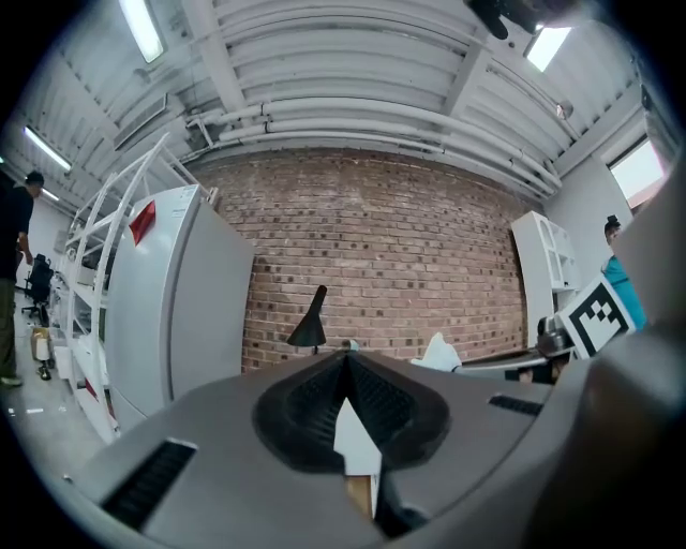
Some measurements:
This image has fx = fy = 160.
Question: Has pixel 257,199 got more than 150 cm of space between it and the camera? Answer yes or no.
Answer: No.

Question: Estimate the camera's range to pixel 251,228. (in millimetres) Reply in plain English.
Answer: Along the camera's viewing axis, pixel 251,228 is 1013 mm out.

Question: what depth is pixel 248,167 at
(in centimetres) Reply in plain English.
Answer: Seen from the camera, pixel 248,167 lies at a depth of 114.8 cm.

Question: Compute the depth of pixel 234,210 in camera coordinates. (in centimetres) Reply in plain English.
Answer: From where the picture was taken, pixel 234,210 is about 104.5 cm away.

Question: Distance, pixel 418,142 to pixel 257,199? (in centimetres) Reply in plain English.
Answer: The segment joining pixel 418,142 and pixel 257,199 has a length of 139.2 cm.

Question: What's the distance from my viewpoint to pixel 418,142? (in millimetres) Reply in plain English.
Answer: In this image, the depth of pixel 418,142 is roughly 1064 mm.

